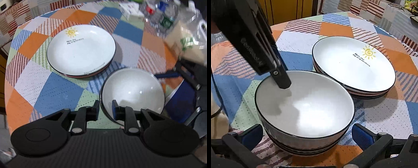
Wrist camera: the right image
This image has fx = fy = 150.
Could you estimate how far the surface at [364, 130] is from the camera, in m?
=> 0.113 meters
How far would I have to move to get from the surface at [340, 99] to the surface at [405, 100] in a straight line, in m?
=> 0.264 meters
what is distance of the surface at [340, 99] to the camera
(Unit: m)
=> 0.169 meters
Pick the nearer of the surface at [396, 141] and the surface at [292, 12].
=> the surface at [396, 141]
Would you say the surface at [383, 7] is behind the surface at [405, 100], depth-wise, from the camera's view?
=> yes
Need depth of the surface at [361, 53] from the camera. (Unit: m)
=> 0.395 meters
